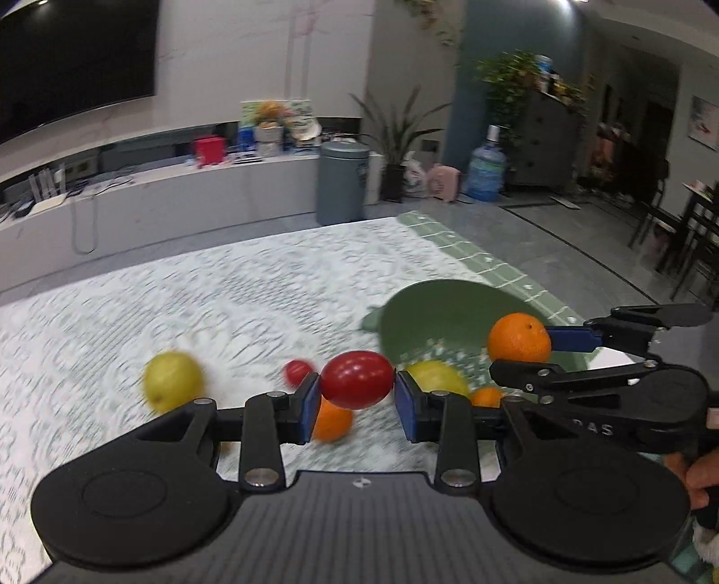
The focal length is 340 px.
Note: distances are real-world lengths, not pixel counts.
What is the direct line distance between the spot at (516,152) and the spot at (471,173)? Looks like 48.5 centimeters.
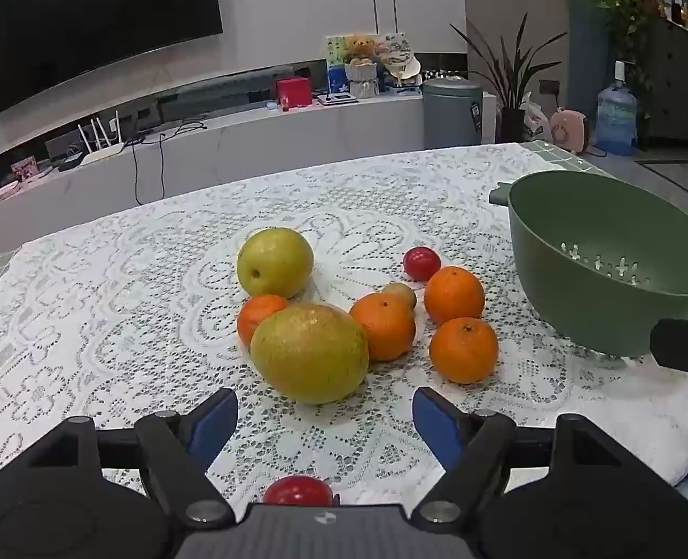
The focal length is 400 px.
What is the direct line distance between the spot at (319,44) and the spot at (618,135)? Looks like 176.1 centimeters.
